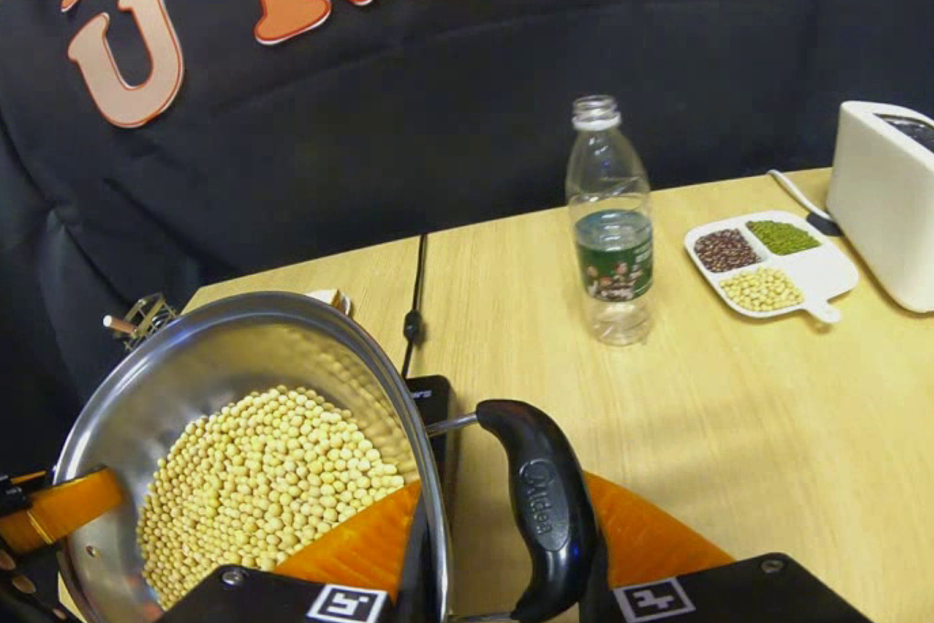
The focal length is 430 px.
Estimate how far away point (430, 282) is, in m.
0.51
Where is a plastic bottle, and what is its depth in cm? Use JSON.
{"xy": [608, 178], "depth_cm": 25.9}
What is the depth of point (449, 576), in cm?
8.6
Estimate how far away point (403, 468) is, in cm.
16.9
